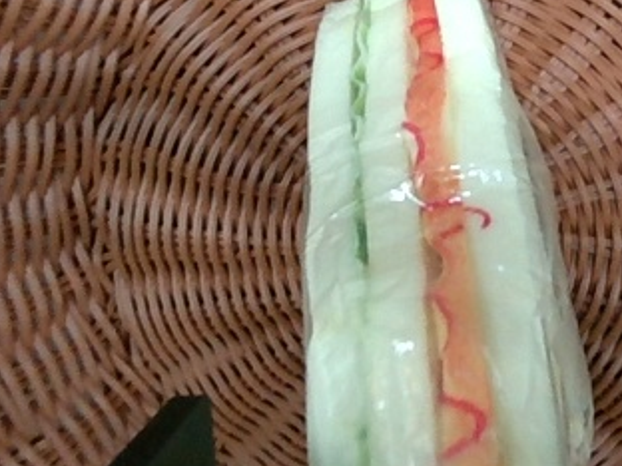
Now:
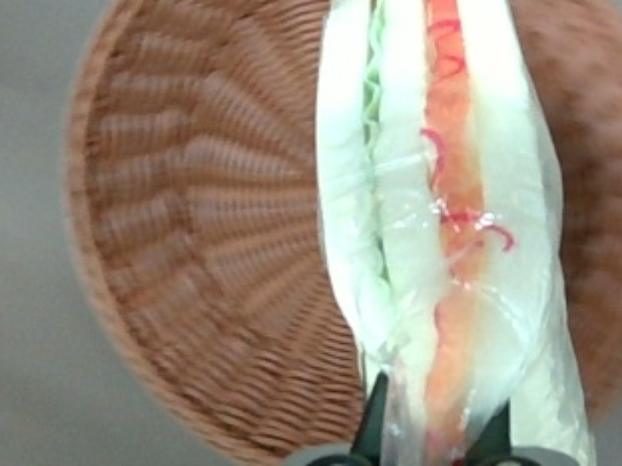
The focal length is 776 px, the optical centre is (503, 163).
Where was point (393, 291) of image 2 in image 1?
moved
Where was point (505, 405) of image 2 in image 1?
moved
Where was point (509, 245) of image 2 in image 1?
moved
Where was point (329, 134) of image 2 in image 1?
moved
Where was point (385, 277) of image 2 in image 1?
moved
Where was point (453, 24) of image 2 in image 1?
moved
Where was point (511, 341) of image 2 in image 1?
moved
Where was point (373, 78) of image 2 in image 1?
moved
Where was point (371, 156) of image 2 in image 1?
moved
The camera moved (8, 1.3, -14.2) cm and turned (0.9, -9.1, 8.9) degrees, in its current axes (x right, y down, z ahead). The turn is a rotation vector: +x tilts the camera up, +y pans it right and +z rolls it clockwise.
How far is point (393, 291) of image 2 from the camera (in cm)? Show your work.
In image 1: it moved, so can't triangulate
Depth ≈ 14.4 cm
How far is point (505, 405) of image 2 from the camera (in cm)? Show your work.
In image 1: it moved, so can't triangulate
Depth ≈ 14.0 cm
